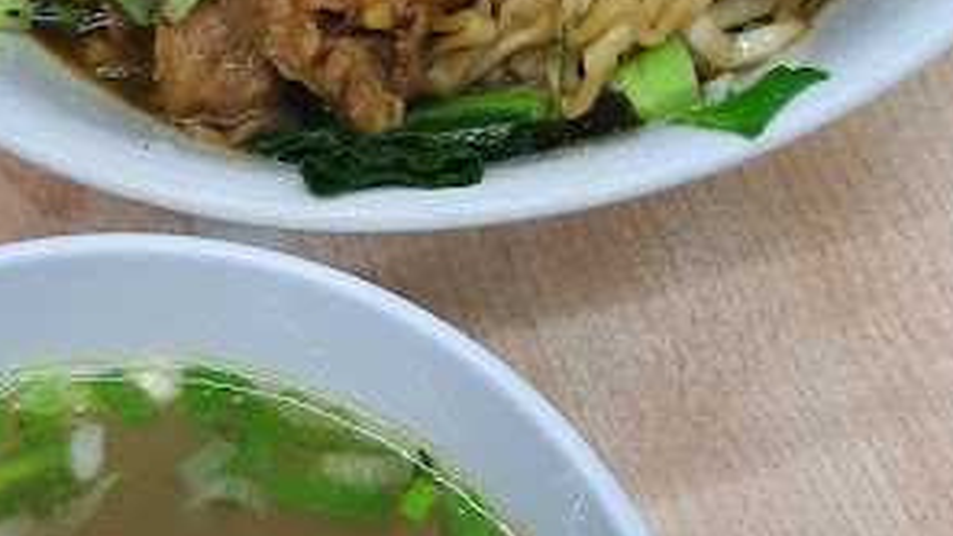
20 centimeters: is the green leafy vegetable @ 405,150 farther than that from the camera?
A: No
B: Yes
B
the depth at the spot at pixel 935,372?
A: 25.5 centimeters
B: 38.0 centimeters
B
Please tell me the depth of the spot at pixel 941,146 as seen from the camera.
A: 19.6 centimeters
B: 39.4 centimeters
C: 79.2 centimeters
B
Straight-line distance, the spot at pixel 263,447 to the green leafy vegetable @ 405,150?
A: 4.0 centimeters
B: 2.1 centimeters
A
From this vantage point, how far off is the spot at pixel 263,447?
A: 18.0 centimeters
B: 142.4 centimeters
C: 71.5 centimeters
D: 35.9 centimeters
D
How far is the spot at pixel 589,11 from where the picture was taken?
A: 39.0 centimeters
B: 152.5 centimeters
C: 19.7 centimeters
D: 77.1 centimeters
A
